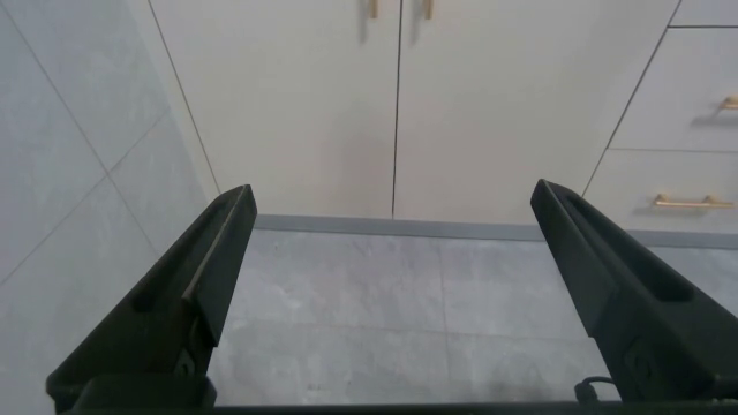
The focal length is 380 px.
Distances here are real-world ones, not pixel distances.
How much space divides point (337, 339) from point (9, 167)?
0.595 m

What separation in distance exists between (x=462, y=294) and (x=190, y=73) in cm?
71.6

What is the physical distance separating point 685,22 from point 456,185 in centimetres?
44.0

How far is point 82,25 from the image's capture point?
496 mm

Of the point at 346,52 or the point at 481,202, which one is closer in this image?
the point at 346,52

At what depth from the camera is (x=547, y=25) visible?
56.1 cm

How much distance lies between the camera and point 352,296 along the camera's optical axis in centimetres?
85.9

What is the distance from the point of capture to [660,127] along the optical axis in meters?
0.670

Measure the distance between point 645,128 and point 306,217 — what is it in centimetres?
74.9

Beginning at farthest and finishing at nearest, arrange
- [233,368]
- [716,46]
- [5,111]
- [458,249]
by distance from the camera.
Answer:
[458,249] → [233,368] → [716,46] → [5,111]

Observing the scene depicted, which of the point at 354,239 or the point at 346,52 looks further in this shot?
the point at 354,239

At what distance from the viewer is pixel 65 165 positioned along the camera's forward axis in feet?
1.573

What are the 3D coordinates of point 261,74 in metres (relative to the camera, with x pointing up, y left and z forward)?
(0.237, 0.184, 0.651)

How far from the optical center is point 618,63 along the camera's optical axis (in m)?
0.592

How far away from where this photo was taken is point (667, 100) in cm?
63.4

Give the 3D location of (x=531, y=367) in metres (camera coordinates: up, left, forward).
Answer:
(-0.312, -0.327, 0.735)

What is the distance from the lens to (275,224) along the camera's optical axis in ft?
3.262
